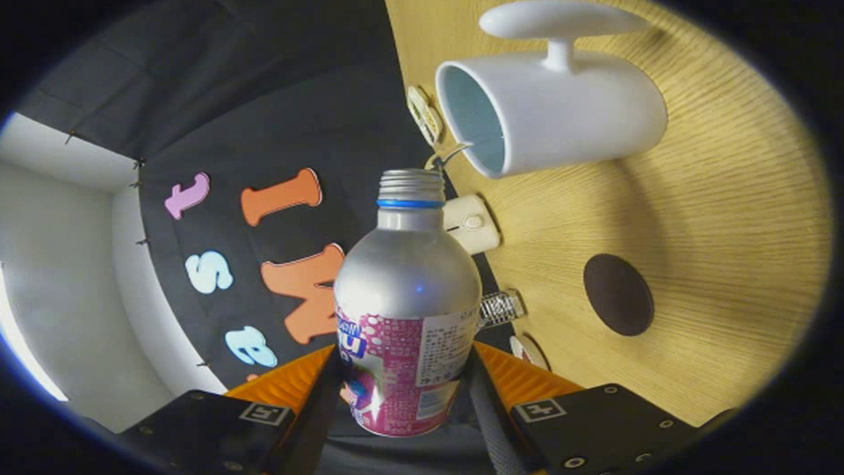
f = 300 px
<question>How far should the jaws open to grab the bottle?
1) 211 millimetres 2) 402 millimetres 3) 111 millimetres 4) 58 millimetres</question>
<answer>4) 58 millimetres</answer>
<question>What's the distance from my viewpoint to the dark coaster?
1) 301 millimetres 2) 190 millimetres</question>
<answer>2) 190 millimetres</answer>
